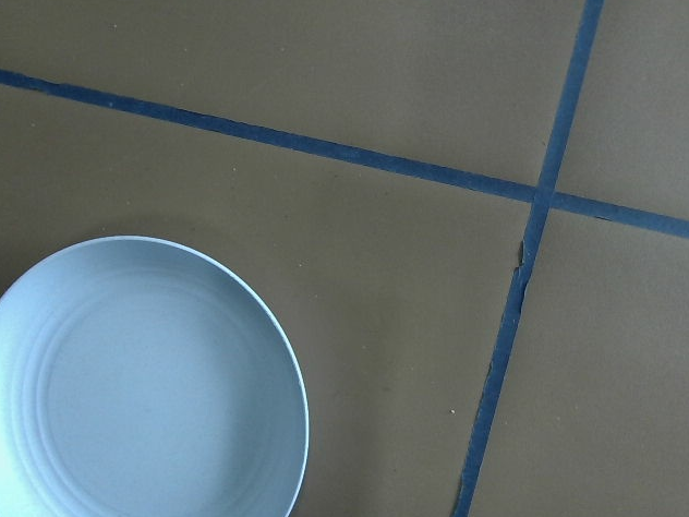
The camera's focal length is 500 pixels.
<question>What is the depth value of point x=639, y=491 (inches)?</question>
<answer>11.8</answer>
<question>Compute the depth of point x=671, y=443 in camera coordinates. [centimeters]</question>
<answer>29.8</answer>
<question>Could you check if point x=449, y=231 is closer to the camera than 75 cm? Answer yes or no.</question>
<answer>Yes.</answer>
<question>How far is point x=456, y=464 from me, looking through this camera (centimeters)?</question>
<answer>31.4</answer>
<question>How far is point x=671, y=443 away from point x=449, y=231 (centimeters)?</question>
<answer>18.1</answer>
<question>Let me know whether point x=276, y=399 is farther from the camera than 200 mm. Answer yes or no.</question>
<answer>Yes.</answer>
